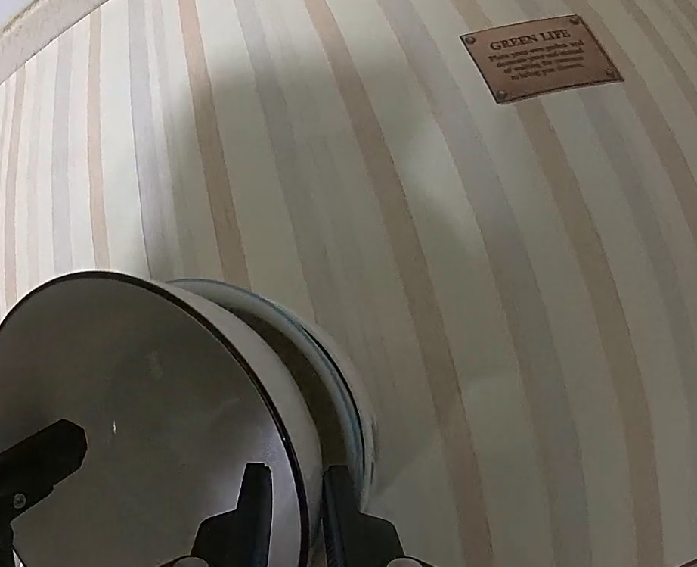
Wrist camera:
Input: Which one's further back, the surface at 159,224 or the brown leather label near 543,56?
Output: The surface at 159,224
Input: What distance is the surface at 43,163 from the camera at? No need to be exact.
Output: ~0.27m
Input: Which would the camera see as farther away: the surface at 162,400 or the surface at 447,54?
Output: The surface at 447,54
